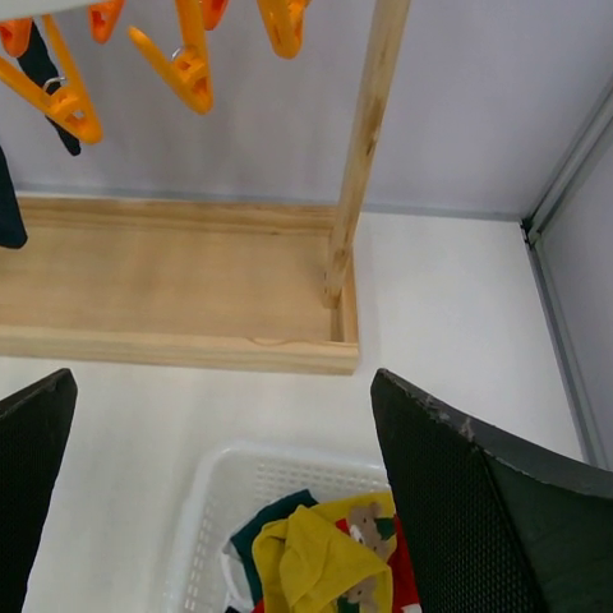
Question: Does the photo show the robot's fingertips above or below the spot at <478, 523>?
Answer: The robot's fingertips appear above the spot at <478, 523> in the photo.

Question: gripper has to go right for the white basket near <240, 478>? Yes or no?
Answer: yes

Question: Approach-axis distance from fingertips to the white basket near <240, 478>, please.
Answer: The white basket near <240, 478> is 99 millimetres ahead.

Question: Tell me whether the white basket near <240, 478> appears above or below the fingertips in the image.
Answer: The white basket near <240, 478> appears below the fingertips in the image.

